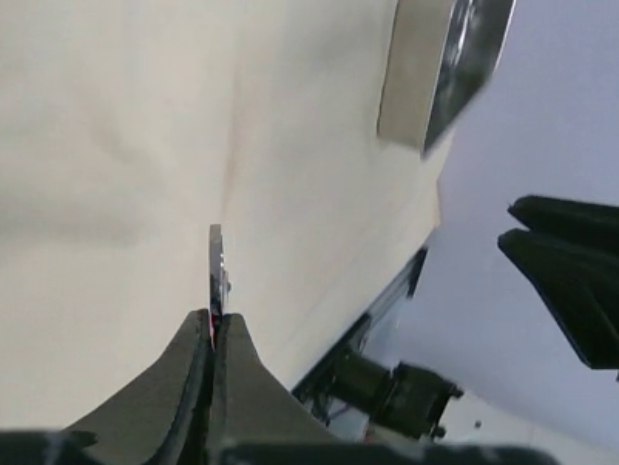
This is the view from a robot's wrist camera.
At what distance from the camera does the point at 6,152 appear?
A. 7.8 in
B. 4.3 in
A
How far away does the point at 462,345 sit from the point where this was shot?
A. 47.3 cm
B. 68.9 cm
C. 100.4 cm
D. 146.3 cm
C
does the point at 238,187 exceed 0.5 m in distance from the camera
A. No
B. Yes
A
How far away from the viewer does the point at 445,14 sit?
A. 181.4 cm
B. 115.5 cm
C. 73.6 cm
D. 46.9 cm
D
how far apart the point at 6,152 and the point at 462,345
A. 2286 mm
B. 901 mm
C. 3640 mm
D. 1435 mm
B
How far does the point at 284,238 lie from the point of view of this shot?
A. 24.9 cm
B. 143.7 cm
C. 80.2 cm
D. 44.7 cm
D
